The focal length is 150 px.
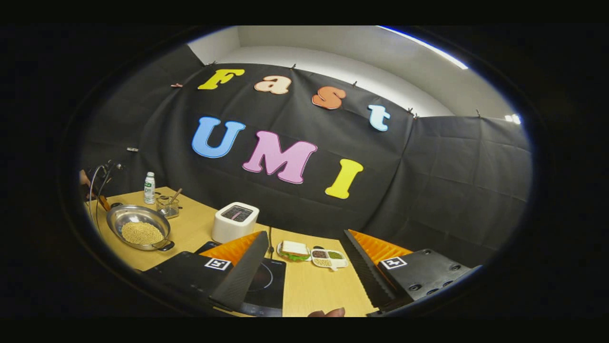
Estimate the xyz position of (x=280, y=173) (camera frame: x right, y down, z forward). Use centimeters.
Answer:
(-13.6, -6.3, 81.6)

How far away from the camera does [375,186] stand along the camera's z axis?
87.1 centimetres

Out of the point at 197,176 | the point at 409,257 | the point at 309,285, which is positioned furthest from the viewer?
the point at 197,176

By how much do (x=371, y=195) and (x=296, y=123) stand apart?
2.306 ft

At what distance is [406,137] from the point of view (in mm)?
829

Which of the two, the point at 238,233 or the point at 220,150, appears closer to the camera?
the point at 238,233

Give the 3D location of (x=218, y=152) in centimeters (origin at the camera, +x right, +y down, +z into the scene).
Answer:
(-55.3, -22.0, 77.8)

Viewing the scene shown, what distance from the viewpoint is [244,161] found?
2.602 feet

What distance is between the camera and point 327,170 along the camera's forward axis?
834 millimetres

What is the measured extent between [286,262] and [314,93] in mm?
1062

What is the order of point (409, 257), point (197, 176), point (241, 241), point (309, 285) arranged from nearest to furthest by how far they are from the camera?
point (409, 257) < point (241, 241) < point (309, 285) < point (197, 176)

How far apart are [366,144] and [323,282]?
2.871ft

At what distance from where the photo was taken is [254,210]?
55.9 centimetres

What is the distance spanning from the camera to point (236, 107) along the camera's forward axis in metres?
0.74

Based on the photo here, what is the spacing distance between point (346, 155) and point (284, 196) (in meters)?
0.47

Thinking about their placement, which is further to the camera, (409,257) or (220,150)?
(220,150)

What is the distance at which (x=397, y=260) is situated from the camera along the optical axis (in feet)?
0.21

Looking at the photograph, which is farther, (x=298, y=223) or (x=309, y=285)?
(x=298, y=223)

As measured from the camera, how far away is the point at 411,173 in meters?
0.77

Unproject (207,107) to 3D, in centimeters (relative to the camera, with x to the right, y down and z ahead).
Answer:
(-66.4, -58.5, 64.8)

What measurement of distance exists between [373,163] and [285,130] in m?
0.59

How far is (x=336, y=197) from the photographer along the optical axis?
0.86m

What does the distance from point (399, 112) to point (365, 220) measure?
1.00 meters
